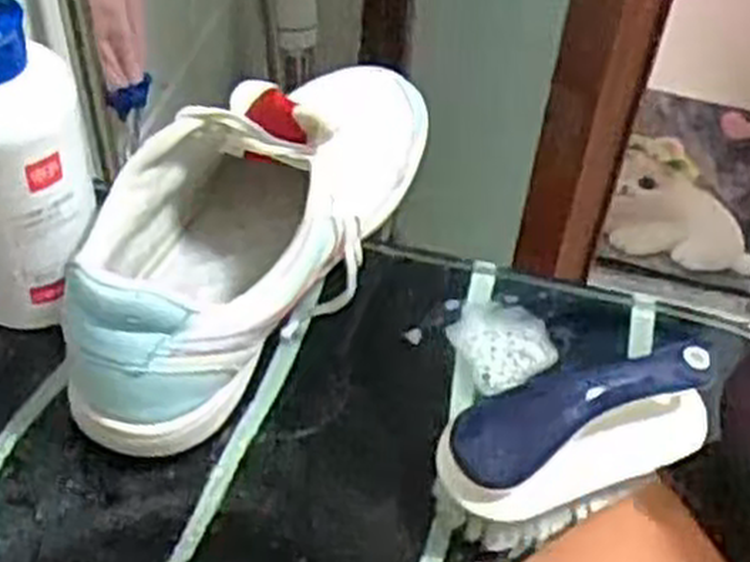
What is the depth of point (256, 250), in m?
0.48
